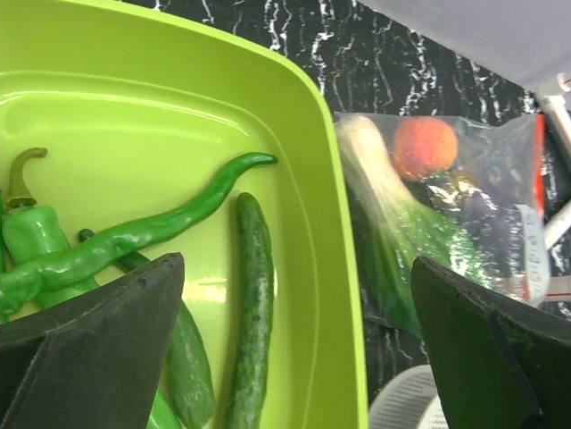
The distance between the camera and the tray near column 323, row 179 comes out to 12.6 inches.
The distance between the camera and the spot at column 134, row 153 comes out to 12.4 inches.
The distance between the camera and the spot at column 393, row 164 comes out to 14.1 inches.
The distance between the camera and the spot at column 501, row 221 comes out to 13.3 inches.
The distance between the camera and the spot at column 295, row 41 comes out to 16.8 inches.
